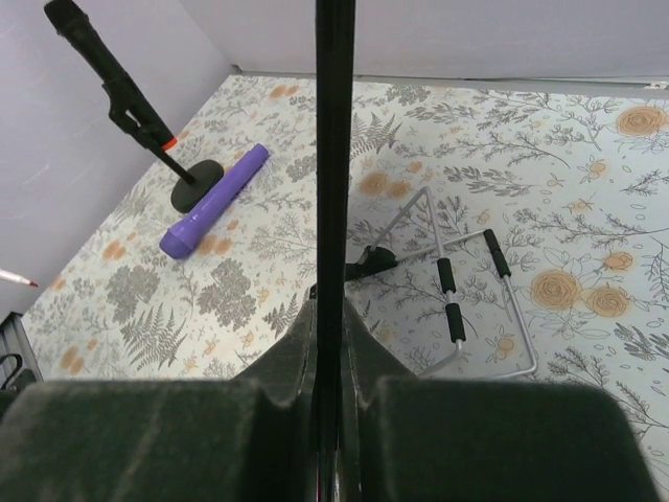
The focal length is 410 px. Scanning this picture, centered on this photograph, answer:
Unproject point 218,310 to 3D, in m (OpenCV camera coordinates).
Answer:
(-0.157, 0.074, 0.556)

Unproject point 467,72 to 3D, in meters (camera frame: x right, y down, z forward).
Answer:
(0.187, -0.258, 0.574)

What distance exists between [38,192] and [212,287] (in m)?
0.508

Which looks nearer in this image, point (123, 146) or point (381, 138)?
point (381, 138)

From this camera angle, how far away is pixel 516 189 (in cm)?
43.0

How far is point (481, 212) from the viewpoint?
436 mm

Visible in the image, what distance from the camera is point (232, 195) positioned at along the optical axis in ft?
2.190

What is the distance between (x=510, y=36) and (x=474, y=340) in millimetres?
372

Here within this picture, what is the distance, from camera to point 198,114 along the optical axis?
0.937 metres

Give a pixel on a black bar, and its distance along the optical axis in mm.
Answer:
[335,157], 75 mm

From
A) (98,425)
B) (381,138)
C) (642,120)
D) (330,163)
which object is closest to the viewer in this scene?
(98,425)

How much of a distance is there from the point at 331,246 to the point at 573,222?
374 mm

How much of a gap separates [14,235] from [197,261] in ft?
1.522

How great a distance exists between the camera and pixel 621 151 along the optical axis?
39.6 centimetres

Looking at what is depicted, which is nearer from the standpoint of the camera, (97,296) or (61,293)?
(97,296)

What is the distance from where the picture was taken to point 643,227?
1.147ft

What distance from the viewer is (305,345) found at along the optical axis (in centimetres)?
9.8

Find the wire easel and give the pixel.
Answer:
(447, 276)

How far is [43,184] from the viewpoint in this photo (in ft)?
2.686
